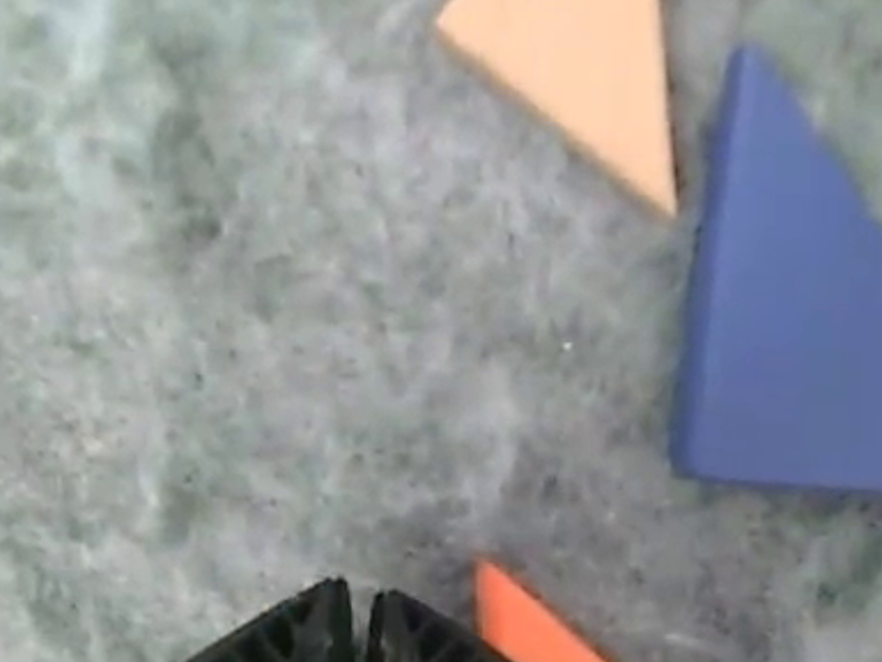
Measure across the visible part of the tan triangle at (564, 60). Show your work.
True size ≈ 2.0 cm
Endpoints: (481, 67), (665, 53)
Size in pixels = √((665 - 481)² + (67 - 53)²) = 185 px
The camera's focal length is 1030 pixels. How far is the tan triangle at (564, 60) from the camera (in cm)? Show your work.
Depth = focal length · true size / size in pixels = 1030 · 2.0 / 185 = 11.1 cm
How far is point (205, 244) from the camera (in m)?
0.12
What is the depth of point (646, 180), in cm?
11.5
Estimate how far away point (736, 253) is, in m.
0.12
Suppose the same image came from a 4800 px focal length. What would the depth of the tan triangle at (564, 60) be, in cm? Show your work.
Depth = focal length · true size / size in pixels = 4800 · 2.0 / 185 = 51.9 cm
